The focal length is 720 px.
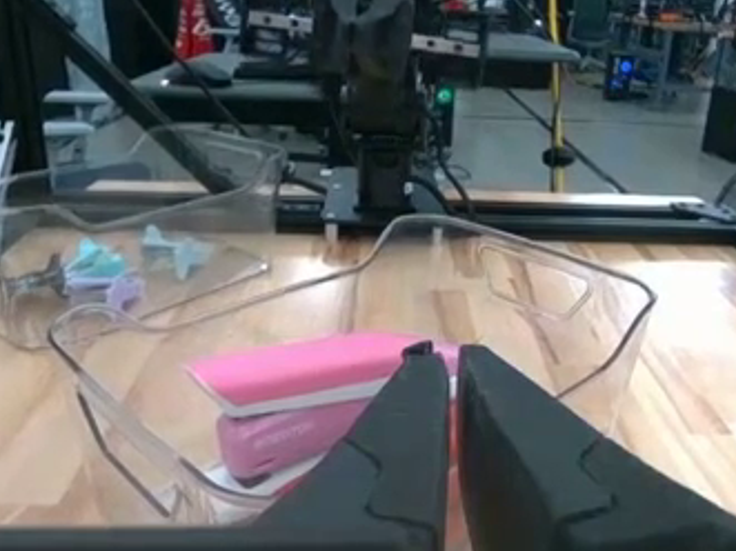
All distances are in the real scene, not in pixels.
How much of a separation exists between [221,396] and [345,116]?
16.91 inches

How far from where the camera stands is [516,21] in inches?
61.63

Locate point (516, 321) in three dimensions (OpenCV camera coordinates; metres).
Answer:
(0.117, 0.035, 0.564)

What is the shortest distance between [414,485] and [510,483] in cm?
1.4

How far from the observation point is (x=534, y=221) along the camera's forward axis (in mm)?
752

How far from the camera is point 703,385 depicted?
1.574ft

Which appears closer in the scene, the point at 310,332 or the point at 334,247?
the point at 310,332

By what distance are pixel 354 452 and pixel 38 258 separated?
0.55m

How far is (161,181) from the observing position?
71.9cm

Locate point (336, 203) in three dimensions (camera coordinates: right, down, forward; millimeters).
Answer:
(-32, -76, 755)

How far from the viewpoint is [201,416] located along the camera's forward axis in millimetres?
435

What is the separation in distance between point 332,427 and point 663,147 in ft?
16.50

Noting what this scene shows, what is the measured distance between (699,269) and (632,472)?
67.4 cm

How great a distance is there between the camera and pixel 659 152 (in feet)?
15.43

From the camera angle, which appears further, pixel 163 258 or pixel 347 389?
pixel 163 258

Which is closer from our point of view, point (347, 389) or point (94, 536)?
point (94, 536)

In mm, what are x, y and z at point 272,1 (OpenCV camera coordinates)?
(-71, -206, 533)

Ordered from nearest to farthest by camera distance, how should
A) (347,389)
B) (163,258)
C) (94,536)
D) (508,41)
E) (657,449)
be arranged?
(94,536)
(347,389)
(657,449)
(163,258)
(508,41)

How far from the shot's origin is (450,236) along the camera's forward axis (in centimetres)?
73.5

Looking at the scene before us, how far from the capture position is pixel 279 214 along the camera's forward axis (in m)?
0.74

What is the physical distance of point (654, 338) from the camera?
541mm

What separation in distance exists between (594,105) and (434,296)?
5572 mm

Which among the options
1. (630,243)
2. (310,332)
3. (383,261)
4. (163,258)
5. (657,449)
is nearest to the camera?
(657,449)
